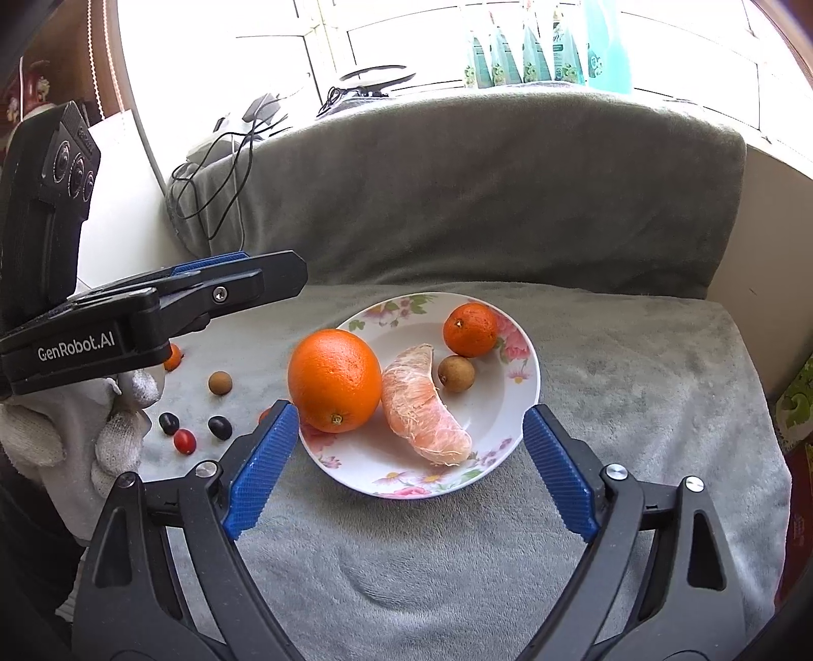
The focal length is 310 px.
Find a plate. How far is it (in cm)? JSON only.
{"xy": [371, 460], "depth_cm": 18.8}
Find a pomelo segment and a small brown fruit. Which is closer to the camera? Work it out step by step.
Pomelo segment: pixel (416, 414), depth ≈ 18.9 cm
Small brown fruit: pixel (456, 370), depth ≈ 21.5 cm
Comparison: 18.9 < 21.5
Answer: pomelo segment
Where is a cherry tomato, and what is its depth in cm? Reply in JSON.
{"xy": [184, 441], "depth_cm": 22.1}
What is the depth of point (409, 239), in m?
0.339
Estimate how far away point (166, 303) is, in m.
0.066
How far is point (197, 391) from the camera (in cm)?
28.9
